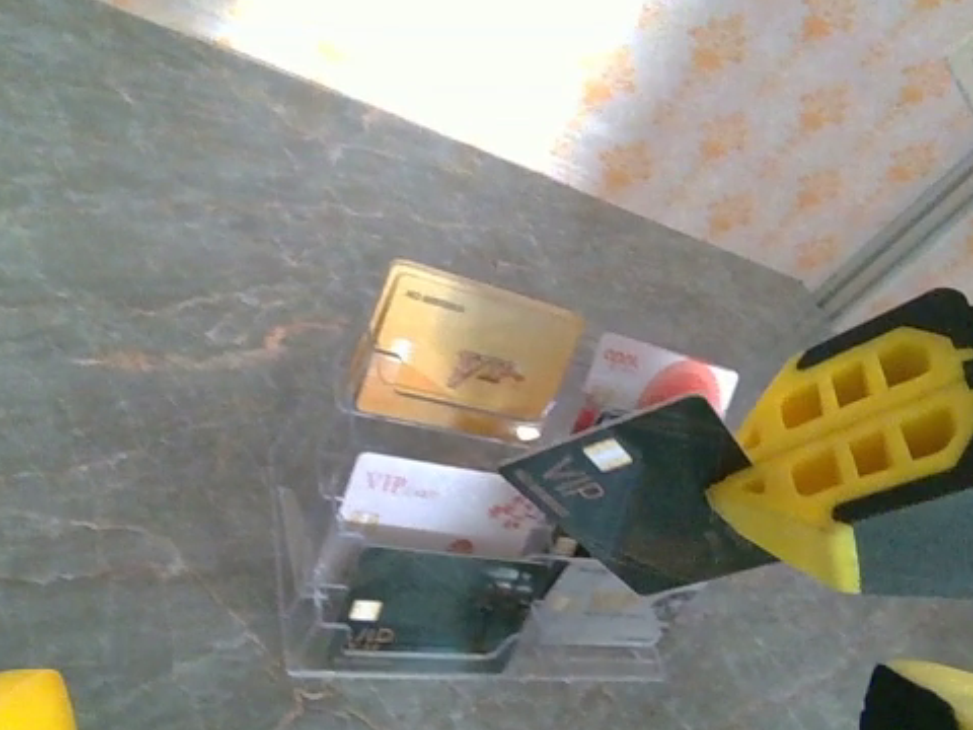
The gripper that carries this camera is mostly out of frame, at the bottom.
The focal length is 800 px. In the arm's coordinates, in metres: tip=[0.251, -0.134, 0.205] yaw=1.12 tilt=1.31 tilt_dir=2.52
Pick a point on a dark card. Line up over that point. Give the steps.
Dark card: at (627, 501)
Where the gripper would land: below the picture
Offset right in the picture ≈ 0.074 m
Offset up in the picture ≈ 0.091 m
Picture right, in the arm's axes = (cos(yaw), sin(yaw)) = (cos(1.12), sin(1.12)) = (0.436, 0.900)
Picture up, in the arm's axes = (-sin(yaw), cos(yaw)) = (-0.900, 0.436)
Move = offset right × picture right + offset up × picture up = 0.074 × (0.436, 0.900) + 0.091 × (-0.900, 0.436) = (-0.050, 0.106) m
New position = tip + move = (0.251, -0.134) + (-0.050, 0.106) = (0.201, -0.028) m
Length of the move = √((-0.050)² + 0.106²) = 0.117 m
Lined up to begin with (within 0.02 m)? 0.117 ≥ 0.02, so no
